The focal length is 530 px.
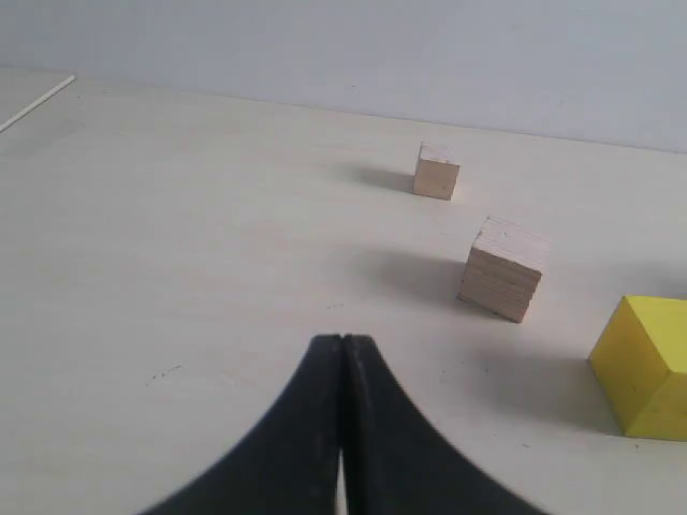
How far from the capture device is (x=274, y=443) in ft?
0.24

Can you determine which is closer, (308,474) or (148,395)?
(308,474)

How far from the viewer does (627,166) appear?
2.021ft

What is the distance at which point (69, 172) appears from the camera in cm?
49.5

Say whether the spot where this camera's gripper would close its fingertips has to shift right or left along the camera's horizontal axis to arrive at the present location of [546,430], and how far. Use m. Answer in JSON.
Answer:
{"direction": "right", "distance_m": 0.119}

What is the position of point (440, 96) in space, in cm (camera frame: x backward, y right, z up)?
(-65.2, 12.2, 17.0)

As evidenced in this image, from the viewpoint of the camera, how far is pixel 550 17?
588mm

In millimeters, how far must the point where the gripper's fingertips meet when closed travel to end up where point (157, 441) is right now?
210

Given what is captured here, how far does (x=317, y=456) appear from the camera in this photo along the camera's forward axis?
7.1 cm

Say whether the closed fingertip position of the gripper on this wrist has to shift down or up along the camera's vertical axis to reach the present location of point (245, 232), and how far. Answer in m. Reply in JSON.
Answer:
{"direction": "up", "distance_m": 0.033}

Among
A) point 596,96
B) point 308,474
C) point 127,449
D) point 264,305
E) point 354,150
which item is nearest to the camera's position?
point 308,474

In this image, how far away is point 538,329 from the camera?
382mm

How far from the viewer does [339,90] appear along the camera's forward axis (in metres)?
0.66

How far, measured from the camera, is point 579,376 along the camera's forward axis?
0.35m

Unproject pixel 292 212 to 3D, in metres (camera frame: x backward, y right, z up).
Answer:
(-0.475, -0.044, 0.019)

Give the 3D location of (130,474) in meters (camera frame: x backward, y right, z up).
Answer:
(-0.271, -0.107, -0.122)

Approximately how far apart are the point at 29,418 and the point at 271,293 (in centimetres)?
16.3

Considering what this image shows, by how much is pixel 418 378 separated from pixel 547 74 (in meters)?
0.45

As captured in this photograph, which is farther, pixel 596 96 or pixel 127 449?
pixel 596 96

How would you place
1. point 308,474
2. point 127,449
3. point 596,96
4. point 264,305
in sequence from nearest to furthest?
point 308,474 → point 127,449 → point 264,305 → point 596,96

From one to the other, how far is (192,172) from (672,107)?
22.08 inches

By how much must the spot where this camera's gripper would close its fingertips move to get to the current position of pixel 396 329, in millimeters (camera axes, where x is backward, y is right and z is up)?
(-249, 37, -35)

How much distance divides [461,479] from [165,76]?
2.249 ft

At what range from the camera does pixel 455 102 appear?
2.151 ft

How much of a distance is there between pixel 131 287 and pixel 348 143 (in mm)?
306

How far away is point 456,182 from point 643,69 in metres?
0.27

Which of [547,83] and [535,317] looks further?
[547,83]
